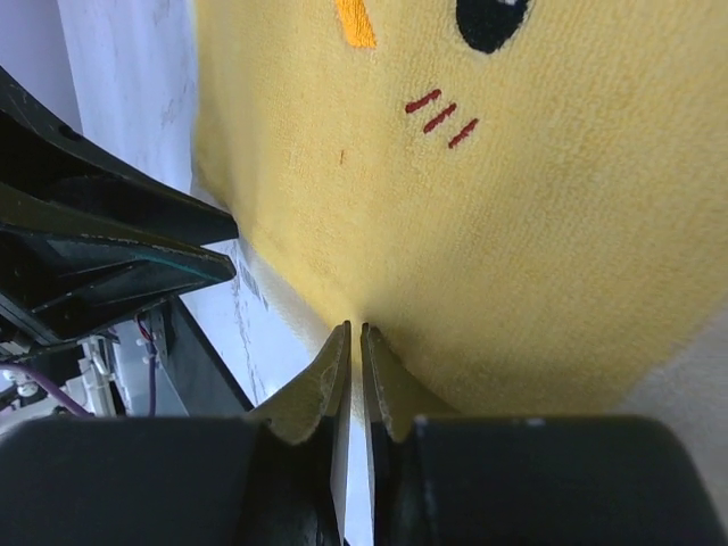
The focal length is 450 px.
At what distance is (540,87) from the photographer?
86mm

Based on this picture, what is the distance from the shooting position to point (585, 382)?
3.66 inches

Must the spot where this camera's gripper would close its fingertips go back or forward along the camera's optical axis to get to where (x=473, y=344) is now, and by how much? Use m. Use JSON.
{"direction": "back", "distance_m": 0.035}

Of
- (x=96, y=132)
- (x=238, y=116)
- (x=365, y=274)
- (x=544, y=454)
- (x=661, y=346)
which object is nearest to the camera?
(x=544, y=454)

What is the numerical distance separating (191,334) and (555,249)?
0.33m

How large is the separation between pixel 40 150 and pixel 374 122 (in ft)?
0.47

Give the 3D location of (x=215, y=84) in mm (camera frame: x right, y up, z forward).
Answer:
(-71, 92, 214)

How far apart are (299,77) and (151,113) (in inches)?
8.46

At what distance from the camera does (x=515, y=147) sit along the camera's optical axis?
0.09 meters

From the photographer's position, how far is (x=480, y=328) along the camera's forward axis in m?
0.11

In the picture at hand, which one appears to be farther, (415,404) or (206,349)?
(206,349)

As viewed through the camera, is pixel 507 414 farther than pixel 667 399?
Yes

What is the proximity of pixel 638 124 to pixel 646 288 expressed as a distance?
29 mm

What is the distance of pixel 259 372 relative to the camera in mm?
261

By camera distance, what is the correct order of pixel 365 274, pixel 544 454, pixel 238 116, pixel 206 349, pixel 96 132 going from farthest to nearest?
pixel 96 132, pixel 206 349, pixel 238 116, pixel 365 274, pixel 544 454

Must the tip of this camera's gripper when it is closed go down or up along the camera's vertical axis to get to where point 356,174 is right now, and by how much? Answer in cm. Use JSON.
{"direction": "up", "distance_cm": 5.1}

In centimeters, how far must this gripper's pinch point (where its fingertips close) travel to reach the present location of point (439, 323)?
3.6

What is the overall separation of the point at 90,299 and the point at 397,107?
0.17 m

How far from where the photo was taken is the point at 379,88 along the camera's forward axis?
121 mm

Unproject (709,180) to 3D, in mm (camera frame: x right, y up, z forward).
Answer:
(55, 15, 70)

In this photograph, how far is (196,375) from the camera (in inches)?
14.68

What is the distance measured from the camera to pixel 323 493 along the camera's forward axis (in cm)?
6.2

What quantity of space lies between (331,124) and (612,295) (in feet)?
0.32

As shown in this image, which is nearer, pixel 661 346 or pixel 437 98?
pixel 661 346

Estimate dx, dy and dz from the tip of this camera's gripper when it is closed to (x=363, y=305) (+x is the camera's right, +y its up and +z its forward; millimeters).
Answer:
(2, 10, 1)

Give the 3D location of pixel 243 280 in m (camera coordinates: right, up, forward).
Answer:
(-0.065, -0.004, 0.246)

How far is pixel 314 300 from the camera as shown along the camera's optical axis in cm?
18.0
